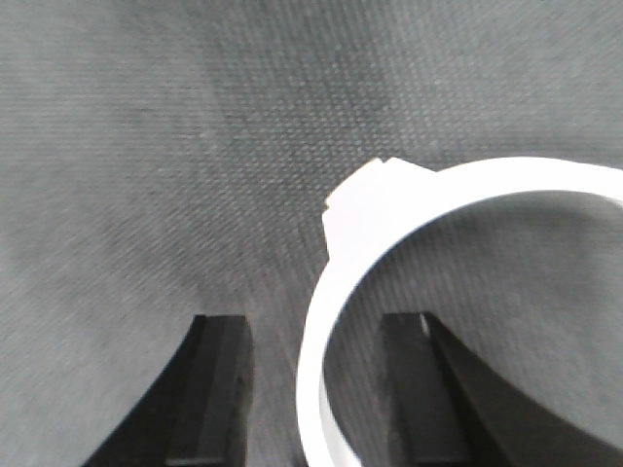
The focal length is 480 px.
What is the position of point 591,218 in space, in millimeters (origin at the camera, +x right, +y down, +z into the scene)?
(74, 0, 128)

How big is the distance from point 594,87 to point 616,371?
0.256ft

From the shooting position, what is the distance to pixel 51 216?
0.137 metres

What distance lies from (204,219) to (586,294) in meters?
0.106

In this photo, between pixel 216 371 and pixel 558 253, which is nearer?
pixel 216 371

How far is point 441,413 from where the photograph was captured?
0.270ft

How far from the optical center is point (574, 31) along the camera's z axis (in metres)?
0.119

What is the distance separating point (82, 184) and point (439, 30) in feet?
0.338

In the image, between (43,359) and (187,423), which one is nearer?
(187,423)

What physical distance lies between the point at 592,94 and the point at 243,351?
10.5cm

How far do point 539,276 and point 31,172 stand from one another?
14.2 cm

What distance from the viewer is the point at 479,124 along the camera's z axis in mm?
125

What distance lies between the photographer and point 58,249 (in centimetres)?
13.9

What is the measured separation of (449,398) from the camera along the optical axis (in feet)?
0.281

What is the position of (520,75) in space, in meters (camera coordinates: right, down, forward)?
(0.052, -0.036, 0.122)

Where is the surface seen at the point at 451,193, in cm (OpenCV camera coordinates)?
(3.3, -0.6, 11.4)

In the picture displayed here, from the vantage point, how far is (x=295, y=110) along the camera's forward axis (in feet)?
0.414

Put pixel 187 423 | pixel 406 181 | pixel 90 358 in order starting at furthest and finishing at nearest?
pixel 90 358 > pixel 406 181 > pixel 187 423

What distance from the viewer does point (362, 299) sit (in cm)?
13.7

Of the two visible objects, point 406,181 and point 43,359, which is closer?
point 406,181

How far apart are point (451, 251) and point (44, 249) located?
11.5 cm

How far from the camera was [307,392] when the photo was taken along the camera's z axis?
0.122m

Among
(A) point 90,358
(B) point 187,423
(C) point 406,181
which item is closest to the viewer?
(B) point 187,423
